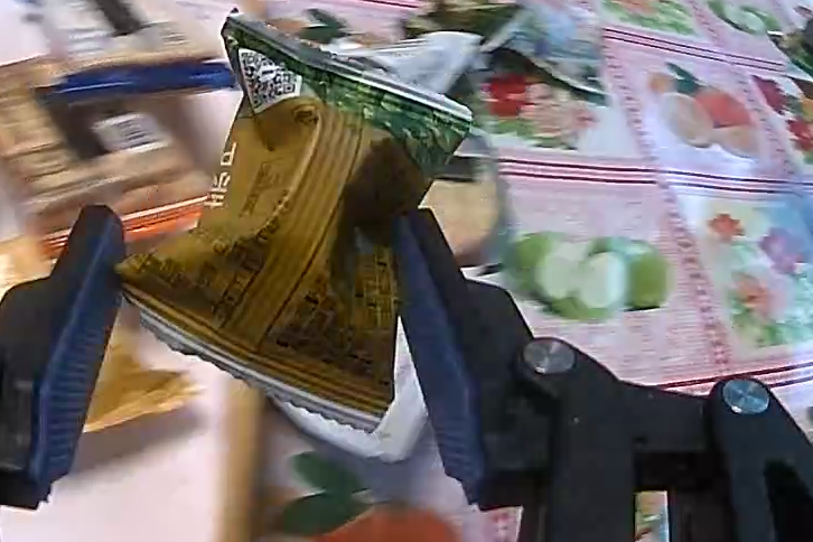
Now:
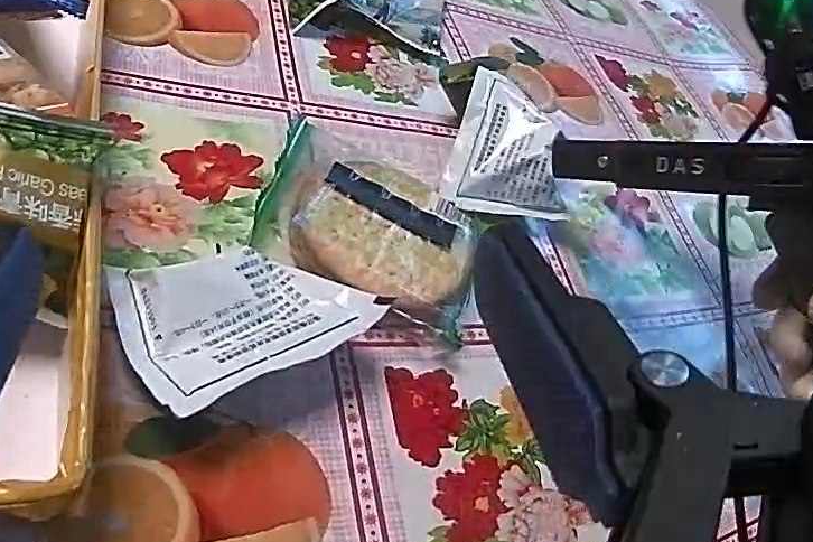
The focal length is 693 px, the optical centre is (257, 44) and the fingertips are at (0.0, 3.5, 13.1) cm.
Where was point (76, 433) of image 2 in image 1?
[224, 536]
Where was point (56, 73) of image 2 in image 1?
[210, 153]
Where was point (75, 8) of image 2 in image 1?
[224, 82]
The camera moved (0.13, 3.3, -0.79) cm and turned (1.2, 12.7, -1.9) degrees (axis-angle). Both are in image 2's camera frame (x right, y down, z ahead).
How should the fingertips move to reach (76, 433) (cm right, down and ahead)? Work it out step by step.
Same point in image 1: (224, 536)
Lens distortion: too large to triangulate
Depth ≈ 14.3 cm
Right of the camera ≈ -4.3 cm
Down from the camera ≈ 9.3 cm
Offset = (right, down, depth) - fingertips = (-4.3, 9.3, 14.3) - (0.0, 3.5, 13.1) = (-4.3, 5.8, 1.2) cm
Is that point where the fingertips would close? no
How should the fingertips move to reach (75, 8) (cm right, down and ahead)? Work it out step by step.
Same point in image 1: (224, 82)
Lens distortion: small
Corrected for the turn = (224, 82) rotated by (-1.2, -12.7, 1.9) degrees = (64, 95)
Disparity in y = 95 - 8 = 87 px
Pixels from centre = 95 - 44 = 51 px
Depth = (focal length * move down - pixels from centre * move ahead) / disparity = (693 * 3.3 - 51 * (-0.79)) / 87 = (2286.9 - (-40.29)) / 87 = 2327.19 / 87 = 26.7 cm
Right of the camera ≈ -7.2 cm
Down from the camera ≈ -1.4 cm
Offset = (right, down, depth) - fingertips = (-7.2, -1.4, 26.7) - (0.0, 3.5, 13.1) = (-7.2, -4.9, 13.6) cm
Is that point where the fingertips would close? no
